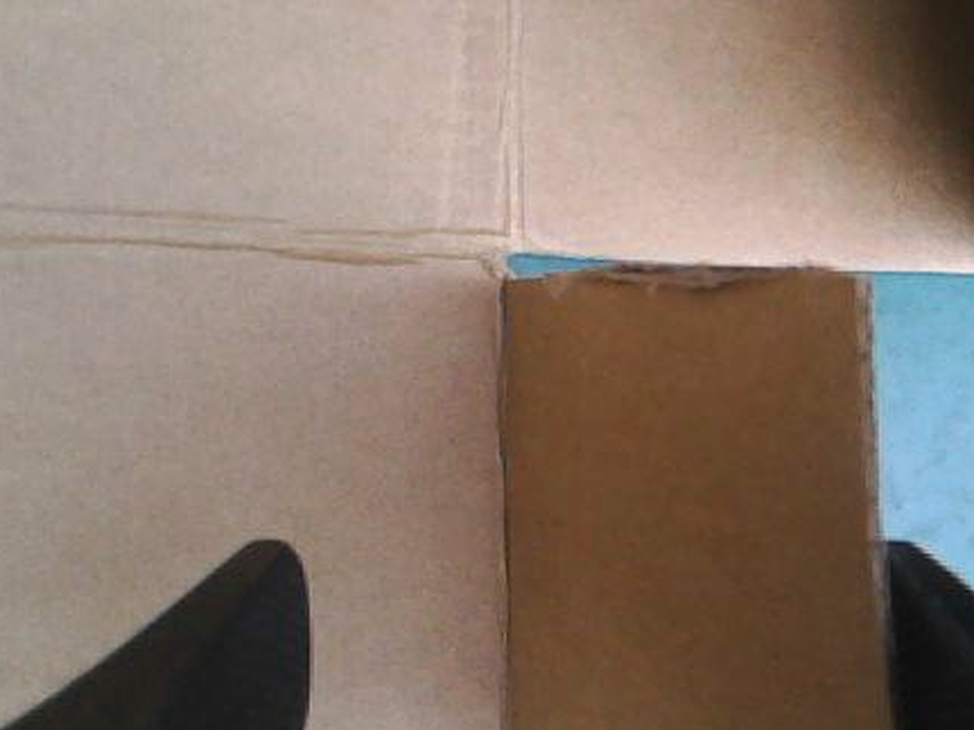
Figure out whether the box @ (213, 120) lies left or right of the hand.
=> left
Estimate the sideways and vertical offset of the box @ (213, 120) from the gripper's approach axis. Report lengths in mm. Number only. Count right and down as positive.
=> [-54, -43]
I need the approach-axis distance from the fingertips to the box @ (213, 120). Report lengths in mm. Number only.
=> 65
